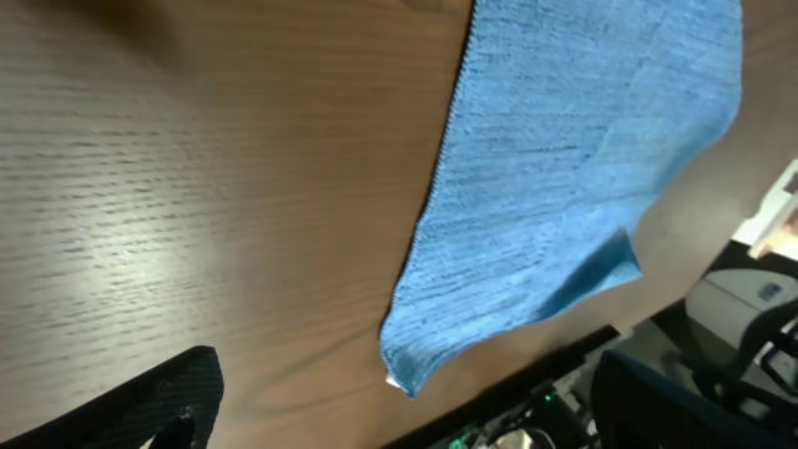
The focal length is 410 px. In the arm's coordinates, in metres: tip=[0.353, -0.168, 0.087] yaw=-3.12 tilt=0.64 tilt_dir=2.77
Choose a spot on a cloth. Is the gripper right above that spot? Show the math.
Cloth: pixel (596, 99)
Where the gripper would land: (259, 178)
Error right in the image ≈ 0.210 m
Error up in the image ≈ -0.012 m, ignoring height (the point only appears above the landing spot because of the viewpoint)
Image right, in the arm's axes = (cos(yaw), sin(yaw)) = (cos(-3.12), sin(-3.12)) = (-1.000, -0.022)
Image up, in the arm's axes = (-sin(yaw), cos(yaw)) = (0.022, -1.000)
Move = error right * image right + error up * image up = 0.210 * (-1.000, -0.022) + (-0.012) * (0.022, -1.000) = (-0.210, 0.007) m
New position = tip + move = (0.353, -0.168) + (-0.210, 0.007) = (0.143, -0.161) m
Distance to move = sqrt((-0.210)^2 + 0.007^2) = 0.210 m
Lined up (within 0.02 m)? 0.210 >= 0.02, so no
